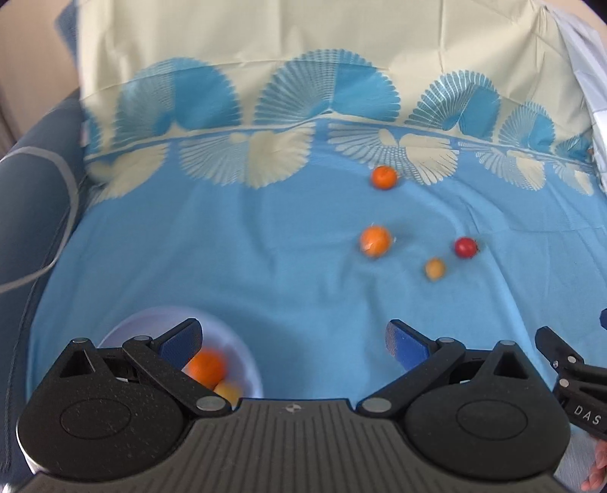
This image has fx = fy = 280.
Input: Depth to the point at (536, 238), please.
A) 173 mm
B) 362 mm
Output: B) 362 mm
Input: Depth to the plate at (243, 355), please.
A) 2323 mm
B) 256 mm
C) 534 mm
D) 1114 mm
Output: B) 256 mm
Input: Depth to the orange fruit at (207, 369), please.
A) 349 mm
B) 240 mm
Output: B) 240 mm
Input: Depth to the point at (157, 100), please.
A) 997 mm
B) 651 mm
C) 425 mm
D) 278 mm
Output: C) 425 mm
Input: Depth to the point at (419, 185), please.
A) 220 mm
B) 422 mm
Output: B) 422 mm
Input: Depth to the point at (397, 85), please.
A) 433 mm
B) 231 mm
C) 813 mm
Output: A) 433 mm
